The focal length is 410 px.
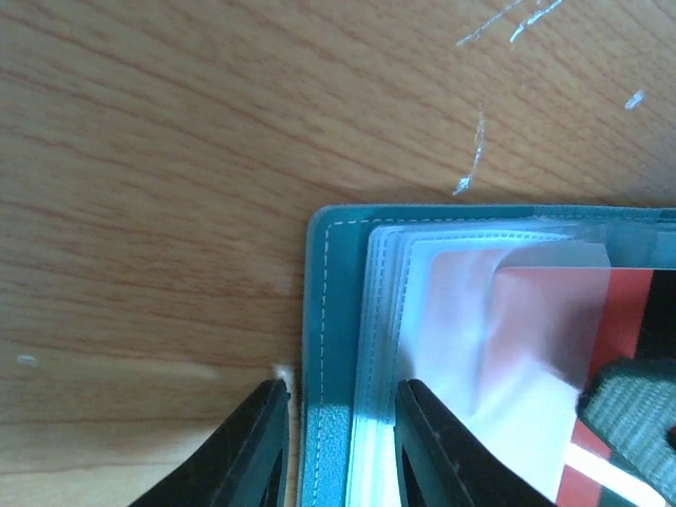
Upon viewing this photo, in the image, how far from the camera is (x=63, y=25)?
0.063m

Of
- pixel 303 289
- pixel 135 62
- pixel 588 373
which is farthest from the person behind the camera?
pixel 588 373

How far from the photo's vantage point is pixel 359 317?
0.296 ft

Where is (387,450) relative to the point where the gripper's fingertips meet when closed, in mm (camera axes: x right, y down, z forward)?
(12, 14, 7)

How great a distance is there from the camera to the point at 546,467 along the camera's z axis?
122mm

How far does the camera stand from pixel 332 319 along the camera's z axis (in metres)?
0.089

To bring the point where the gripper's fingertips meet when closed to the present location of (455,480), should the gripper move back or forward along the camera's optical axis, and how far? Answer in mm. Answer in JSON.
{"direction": "back", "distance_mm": 39}

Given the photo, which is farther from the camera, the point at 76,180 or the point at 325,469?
the point at 325,469

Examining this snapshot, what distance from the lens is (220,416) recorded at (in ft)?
0.307

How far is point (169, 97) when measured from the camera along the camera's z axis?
0.231 ft

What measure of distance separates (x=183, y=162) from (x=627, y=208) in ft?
0.374

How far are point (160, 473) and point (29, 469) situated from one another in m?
0.025

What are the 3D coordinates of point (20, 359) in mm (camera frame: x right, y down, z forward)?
(-58, 19, 76)

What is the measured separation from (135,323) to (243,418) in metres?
0.029

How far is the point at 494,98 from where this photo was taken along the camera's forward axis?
0.092 metres

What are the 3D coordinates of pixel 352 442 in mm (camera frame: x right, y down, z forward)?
(4, 45, 100)

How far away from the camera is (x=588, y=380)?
0.369 ft

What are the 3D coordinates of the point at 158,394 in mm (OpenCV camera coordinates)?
(-37, 30, 87)

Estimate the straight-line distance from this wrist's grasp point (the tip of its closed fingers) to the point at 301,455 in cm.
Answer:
1.8

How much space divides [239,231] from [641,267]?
0.358 feet

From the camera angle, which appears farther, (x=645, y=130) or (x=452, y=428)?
(x=645, y=130)

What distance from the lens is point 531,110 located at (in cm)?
9.6

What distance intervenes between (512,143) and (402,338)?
0.172 feet

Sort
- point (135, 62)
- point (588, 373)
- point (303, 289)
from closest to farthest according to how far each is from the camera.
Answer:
point (135, 62) → point (303, 289) → point (588, 373)

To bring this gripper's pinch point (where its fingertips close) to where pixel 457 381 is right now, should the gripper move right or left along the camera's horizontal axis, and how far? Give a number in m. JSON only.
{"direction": "right", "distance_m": 0.029}

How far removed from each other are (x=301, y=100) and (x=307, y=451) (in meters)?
0.079

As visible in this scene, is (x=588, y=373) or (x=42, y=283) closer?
(x=42, y=283)
